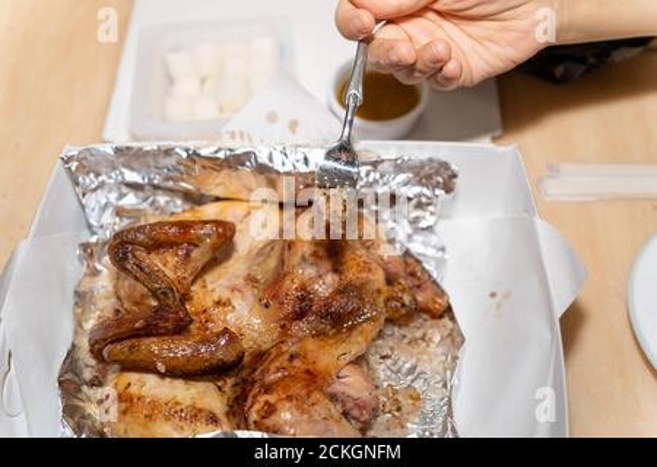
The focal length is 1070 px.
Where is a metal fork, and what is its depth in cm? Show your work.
Pixel: (343, 148)
Edge pixels: (333, 187), (365, 40)
Apparent span = sqrt((365 - 333)^2 + (187 - 40)^2) = 150 px
Actual span ≈ 10.3 cm
Depth = focal length * actual span / apparent span = 1070 * 10.3 / 150 = 73.5 cm
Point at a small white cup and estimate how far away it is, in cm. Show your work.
Pixel: (377, 124)
Edge pixels: (329, 95), (413, 124)
Apparent span = sqrt((413 - 329)^2 + (124 - 95)^2) = 89 px
Actual span ≈ 6.8 cm
Depth = focal length * actual span / apparent span = 1070 * 6.8 / 89 = 81.8 cm
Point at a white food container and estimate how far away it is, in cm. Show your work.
Pixel: (178, 60)
Edge pixels: (130, 114), (281, 22)
Apparent span = sqrt((281 - 130)^2 + (114 - 22)^2) = 177 px
Actual span ≈ 14.3 cm
Depth = focal length * actual span / apparent span = 1070 * 14.3 / 177 = 86.4 cm
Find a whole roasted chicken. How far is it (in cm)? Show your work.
Pixel: (246, 324)
Edge pixels: (88, 336), (441, 313)
Apparent span = sqrt((441 - 88)^2 + (336 - 313)^2) = 354 px
Actual span ≈ 22.7 cm
Depth = focal length * actual span / apparent span = 1070 * 22.7 / 354 = 68.6 cm
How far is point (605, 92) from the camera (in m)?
0.863
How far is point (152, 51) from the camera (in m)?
0.874
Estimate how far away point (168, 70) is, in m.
0.873
